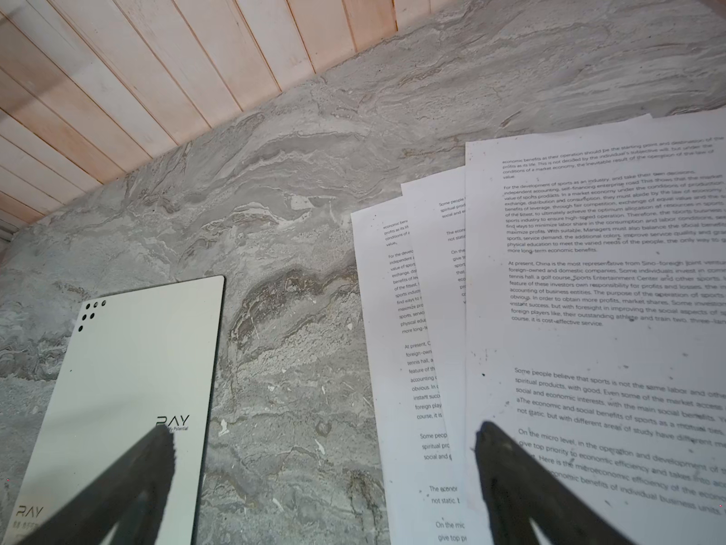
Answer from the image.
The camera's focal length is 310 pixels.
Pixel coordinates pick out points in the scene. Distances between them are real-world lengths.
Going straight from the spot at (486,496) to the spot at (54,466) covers 48.0 cm.
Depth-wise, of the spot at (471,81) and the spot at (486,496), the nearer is the spot at (486,496).
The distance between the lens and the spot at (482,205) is 30.2 cm.
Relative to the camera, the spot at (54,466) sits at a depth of 31.5 cm.
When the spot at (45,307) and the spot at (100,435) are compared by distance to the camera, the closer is the spot at (100,435).
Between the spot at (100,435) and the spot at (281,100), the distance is 48.4 cm.
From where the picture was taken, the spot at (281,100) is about 45.8 cm away.
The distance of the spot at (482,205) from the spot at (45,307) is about 65.7 cm.
